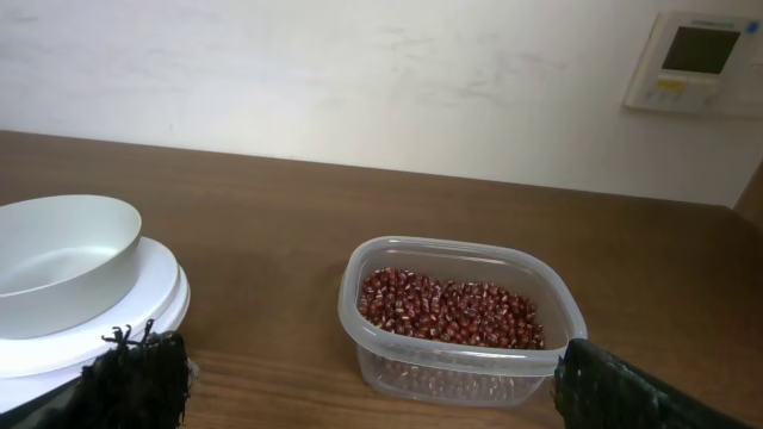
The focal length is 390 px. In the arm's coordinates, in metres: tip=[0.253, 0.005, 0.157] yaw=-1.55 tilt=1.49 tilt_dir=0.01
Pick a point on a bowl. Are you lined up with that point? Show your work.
Bowl: pixel (69, 234)
Spot straight below the gripper: below the picture
Gap right in the picture ≈ -0.240 m
Gap up in the picture ≈ 0.193 m
Picture right, in the arm's axes = (cos(yaw), sin(yaw)) = (cos(-1.55), sin(-1.55)) = (0.021, -1.000)
Picture up, in the arm's axes = (-sin(yaw), cos(yaw)) = (1.000, 0.021)
Move = gap right * picture right + gap up * picture up = -0.240 * (0.021, -1.000) + 0.193 * (1.000, 0.021) = (0.188, 0.244) m
Target = tip + move = (0.253, 0.005) + (0.188, 0.244) = (0.441, 0.249) m
Distance to move = sqrt(0.188^2 + 0.244^2) = 0.308 m
Lined up (within 0.02 m)? 0.308 >= 0.02, so no
